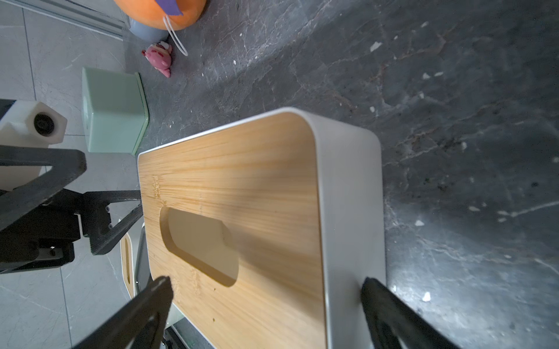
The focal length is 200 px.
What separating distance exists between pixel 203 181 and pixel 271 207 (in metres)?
0.052

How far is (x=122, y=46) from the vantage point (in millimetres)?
574

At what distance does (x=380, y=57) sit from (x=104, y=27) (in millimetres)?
717

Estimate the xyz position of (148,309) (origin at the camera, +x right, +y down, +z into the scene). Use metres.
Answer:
(-0.047, 0.049, 0.076)

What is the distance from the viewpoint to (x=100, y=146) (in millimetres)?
469

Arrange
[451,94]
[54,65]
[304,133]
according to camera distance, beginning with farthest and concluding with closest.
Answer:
[54,65], [451,94], [304,133]

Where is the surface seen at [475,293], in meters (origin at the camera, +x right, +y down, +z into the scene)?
(0.119, 0.063, 0.112)

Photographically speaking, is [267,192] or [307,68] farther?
[307,68]

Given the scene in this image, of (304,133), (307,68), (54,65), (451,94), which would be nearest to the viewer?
(304,133)

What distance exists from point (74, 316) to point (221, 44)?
742 millimetres

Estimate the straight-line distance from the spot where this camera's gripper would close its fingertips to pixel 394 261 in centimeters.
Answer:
9.8

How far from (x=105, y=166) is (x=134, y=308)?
64.1 centimetres

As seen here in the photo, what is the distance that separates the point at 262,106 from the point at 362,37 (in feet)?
0.340

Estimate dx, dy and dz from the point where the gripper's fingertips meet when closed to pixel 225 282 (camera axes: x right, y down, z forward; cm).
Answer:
(-2.5, 0.6, 1.5)

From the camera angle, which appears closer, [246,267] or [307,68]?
[246,267]

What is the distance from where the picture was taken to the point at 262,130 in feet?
0.253

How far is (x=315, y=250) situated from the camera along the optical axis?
0.068 metres

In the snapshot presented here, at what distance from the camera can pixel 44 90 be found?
1.546 feet

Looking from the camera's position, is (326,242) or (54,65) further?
(54,65)

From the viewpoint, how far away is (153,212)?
0.175 metres

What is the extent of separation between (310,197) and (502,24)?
5.13 inches

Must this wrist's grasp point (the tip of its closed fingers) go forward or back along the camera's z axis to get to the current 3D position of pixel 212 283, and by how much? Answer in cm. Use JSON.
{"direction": "forward", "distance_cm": 1.9}

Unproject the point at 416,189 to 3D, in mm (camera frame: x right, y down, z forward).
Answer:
(95, 9, 126)

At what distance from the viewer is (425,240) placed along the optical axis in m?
0.125

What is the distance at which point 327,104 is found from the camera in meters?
0.161

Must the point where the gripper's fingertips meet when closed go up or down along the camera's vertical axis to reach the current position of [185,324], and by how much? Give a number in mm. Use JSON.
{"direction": "down", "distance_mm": 248}

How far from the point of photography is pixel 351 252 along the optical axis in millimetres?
84
